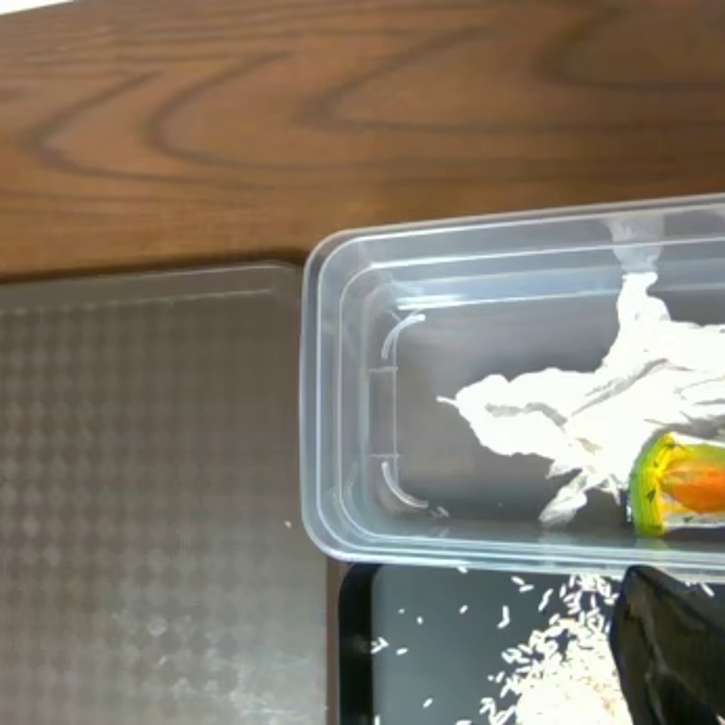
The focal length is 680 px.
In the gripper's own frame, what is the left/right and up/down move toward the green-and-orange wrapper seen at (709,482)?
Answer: right by 186 millimetres / down by 90 millimetres
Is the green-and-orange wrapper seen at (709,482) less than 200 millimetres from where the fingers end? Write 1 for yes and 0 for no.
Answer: 0
